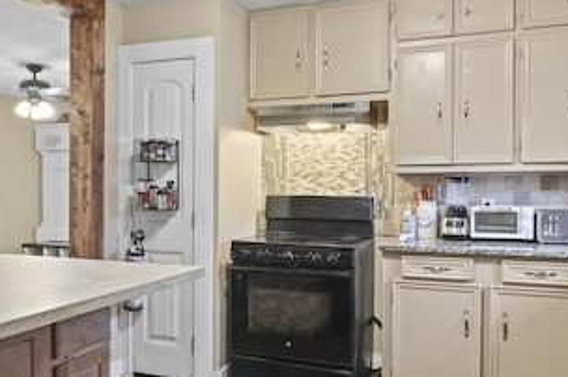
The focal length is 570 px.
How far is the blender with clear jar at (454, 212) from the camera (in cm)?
356.1
